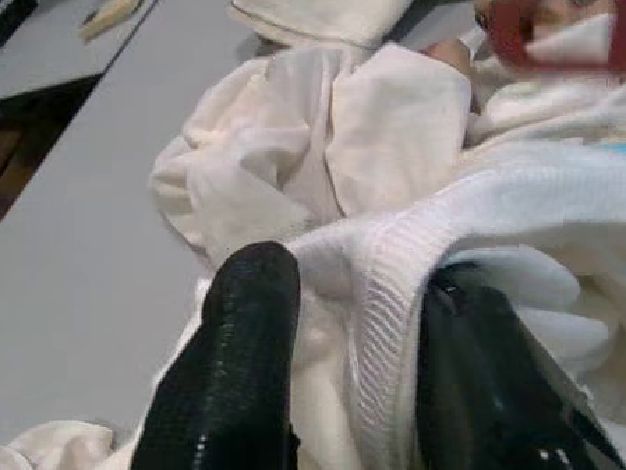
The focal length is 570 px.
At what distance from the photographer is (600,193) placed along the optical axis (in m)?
0.09

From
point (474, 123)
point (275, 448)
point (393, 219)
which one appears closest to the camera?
point (275, 448)

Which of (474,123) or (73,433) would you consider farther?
(73,433)

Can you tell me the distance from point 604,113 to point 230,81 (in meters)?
0.29

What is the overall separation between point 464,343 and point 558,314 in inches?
1.57

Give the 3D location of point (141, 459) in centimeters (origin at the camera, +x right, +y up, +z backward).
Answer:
(-1.8, -2.3, -5.8)

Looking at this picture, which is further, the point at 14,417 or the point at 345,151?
the point at 14,417

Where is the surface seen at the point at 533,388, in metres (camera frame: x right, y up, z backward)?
(0.025, -0.017, -0.064)

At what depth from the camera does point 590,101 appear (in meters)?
0.26

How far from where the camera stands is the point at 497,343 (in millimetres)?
68

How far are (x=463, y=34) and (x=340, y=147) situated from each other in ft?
0.38

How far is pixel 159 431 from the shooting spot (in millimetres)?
60

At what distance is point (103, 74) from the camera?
71.7cm

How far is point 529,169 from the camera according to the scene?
0.09 metres

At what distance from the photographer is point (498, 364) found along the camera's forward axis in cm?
6.5

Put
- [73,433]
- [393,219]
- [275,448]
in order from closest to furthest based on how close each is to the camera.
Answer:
[275,448] < [393,219] < [73,433]

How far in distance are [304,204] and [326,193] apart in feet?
0.05

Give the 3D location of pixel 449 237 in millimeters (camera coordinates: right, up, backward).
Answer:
(19, 0, -80)

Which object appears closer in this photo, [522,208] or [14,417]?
[522,208]

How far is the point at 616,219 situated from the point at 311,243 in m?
0.05

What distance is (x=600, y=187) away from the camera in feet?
0.30

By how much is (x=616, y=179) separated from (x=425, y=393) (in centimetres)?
4.9

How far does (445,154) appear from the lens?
0.27 meters
